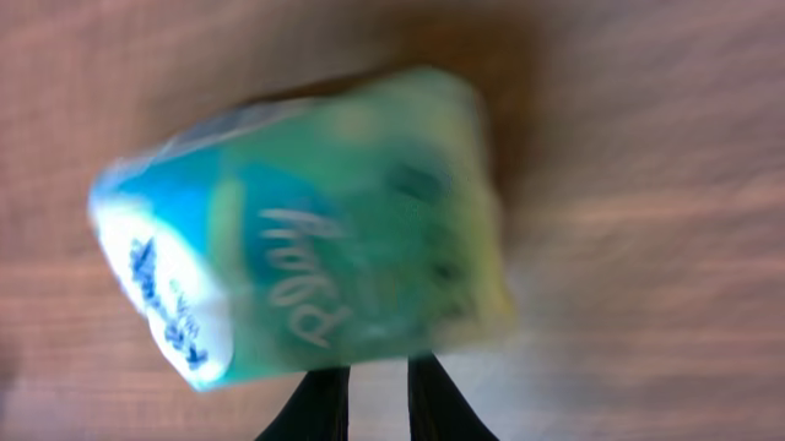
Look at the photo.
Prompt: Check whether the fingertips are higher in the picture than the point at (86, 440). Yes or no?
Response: yes

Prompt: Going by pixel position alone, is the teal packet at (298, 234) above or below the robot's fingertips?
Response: above

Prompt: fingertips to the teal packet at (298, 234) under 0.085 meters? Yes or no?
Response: yes

